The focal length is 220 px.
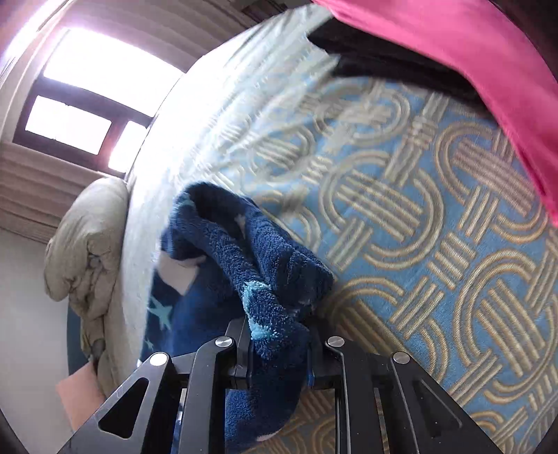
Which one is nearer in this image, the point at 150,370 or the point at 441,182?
the point at 150,370

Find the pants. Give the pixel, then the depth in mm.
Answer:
(264, 265), 117 mm

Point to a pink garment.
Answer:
[470, 70]

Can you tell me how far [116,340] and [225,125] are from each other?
90.4 centimetres

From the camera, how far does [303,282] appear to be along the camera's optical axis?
0.369ft

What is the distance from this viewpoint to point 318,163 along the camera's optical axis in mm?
177

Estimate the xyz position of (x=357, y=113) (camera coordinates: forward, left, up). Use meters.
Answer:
(0.165, -0.069, 0.102)

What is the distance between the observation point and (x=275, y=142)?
0.224 metres

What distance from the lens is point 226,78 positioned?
44.5 cm

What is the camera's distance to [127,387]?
0.140 ft

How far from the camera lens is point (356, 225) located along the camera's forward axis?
0.141 meters

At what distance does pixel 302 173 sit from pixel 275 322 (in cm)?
13.6

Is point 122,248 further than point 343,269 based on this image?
Yes

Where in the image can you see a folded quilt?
(86,244)

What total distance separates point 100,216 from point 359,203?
100.6 centimetres

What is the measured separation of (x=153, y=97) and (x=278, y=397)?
9.412ft

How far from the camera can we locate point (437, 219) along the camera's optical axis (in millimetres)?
106

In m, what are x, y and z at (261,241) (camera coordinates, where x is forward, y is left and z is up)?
(0.125, 0.010, -0.008)

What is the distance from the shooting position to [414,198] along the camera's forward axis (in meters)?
0.118

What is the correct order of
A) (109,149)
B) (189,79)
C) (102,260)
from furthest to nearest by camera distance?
1. (109,149)
2. (189,79)
3. (102,260)
